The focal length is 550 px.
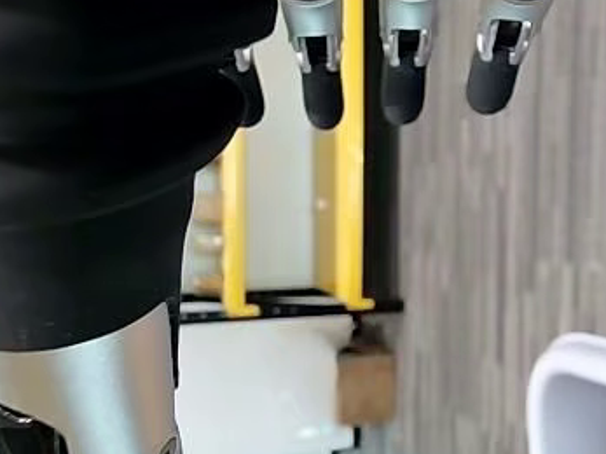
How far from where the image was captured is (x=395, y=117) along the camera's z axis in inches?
8.05

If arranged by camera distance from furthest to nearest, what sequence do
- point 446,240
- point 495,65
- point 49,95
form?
1. point 446,240
2. point 495,65
3. point 49,95

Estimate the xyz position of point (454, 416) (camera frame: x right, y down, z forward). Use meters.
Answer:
(0.317, 0.395, 1.125)

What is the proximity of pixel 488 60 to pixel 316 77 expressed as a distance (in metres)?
0.055

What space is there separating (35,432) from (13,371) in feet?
0.035

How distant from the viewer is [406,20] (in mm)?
160

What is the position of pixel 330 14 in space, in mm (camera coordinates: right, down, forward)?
(8, -62, 159)

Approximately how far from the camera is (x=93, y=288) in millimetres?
65

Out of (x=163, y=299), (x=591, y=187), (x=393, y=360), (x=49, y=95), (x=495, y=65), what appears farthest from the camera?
(x=393, y=360)

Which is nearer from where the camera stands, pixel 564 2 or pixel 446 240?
pixel 564 2

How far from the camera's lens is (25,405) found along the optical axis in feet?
0.238

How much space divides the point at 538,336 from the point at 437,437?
1.489ft

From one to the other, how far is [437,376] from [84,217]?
122.3cm

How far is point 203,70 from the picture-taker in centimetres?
6.2

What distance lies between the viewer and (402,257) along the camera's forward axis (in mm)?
1341

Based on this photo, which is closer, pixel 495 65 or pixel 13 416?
pixel 13 416

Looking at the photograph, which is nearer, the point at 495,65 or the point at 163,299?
the point at 163,299

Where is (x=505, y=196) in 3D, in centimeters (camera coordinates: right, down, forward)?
(35.6, -5.4, 93.1)

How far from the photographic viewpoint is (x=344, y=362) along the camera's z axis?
142.9 cm

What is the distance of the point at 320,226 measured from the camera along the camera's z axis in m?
1.577

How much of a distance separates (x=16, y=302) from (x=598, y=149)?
0.801 meters

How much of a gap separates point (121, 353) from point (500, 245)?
953 mm

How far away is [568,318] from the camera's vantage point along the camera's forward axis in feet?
2.610
